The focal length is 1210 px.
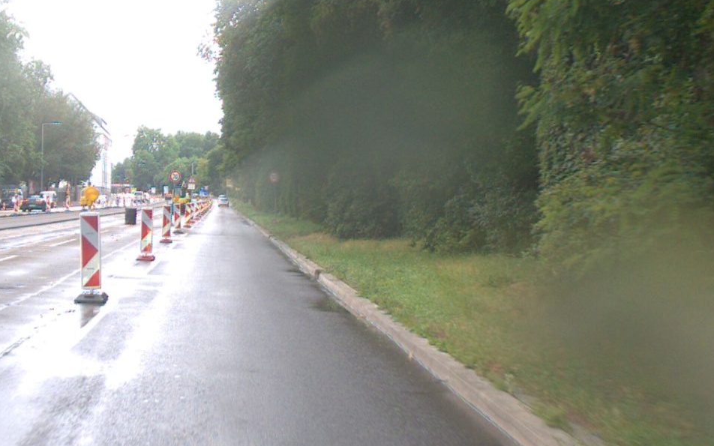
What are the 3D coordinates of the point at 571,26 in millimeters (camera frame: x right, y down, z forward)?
(2228, -1957, 12849)

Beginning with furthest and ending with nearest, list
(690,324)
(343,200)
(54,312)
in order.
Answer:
(343,200), (54,312), (690,324)

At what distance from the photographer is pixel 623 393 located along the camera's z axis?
30.7ft

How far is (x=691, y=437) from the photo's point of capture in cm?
694

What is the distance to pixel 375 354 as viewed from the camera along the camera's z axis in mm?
12342

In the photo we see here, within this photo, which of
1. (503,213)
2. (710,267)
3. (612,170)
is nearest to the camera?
(710,267)

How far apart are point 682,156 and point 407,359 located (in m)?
4.19

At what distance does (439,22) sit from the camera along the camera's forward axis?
75.8 ft

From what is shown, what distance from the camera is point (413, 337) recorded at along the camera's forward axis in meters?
13.0

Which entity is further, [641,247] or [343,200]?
[343,200]

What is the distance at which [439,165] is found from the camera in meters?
27.2

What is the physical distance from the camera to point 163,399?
923cm

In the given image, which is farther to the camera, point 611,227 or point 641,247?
point 611,227

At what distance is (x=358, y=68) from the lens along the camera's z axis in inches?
1712

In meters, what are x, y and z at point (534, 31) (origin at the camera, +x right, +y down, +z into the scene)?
(1.87, -1.93, 12.97)

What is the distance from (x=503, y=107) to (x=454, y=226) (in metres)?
5.82

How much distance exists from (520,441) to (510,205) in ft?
54.0

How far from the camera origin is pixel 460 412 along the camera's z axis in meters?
9.23

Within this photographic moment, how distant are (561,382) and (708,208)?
3797mm

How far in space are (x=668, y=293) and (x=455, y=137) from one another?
9.89m

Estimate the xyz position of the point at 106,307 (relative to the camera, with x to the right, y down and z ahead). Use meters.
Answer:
(-3.67, 1.18, 17.48)

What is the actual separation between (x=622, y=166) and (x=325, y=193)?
30950 millimetres

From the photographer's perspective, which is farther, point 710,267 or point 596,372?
point 710,267
